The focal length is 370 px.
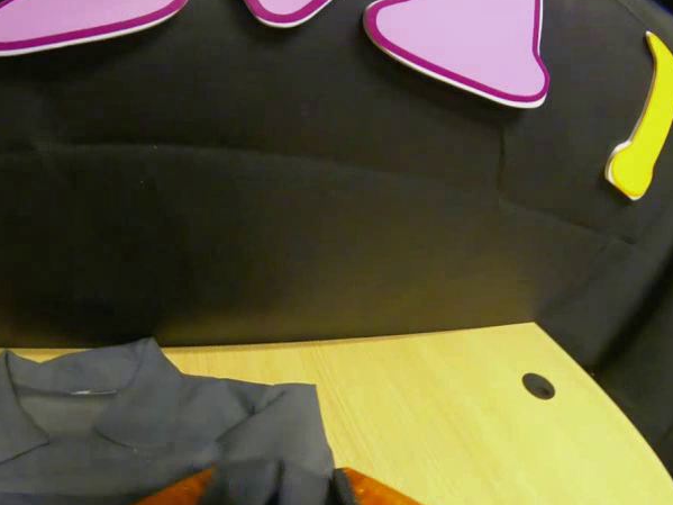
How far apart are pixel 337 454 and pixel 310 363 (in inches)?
4.76

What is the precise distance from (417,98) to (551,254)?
0.279m

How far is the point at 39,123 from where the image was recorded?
0.129 m

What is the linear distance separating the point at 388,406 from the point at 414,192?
8.73 inches

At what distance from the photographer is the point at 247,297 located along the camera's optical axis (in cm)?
27.8

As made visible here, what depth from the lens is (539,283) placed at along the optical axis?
1.349ft

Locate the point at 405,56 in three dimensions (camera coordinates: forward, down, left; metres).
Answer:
(0.172, -0.126, -0.042)

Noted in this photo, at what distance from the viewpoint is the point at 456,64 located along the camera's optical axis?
0.578 feet

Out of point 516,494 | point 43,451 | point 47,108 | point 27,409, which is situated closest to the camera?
point 47,108

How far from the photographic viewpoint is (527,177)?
0.261 m

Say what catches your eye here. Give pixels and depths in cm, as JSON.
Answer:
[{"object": "grey collared shirt", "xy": [60, 448], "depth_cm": 18.1}, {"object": "wooden table", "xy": [463, 431], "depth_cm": 29.2}]

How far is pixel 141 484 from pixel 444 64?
1.237 feet

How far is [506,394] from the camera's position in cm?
35.4

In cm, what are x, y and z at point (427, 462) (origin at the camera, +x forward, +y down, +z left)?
(25.2, 19.8, -8.7)

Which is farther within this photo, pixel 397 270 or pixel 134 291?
pixel 397 270

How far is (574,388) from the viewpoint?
39.0 centimetres

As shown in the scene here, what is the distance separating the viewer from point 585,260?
405mm
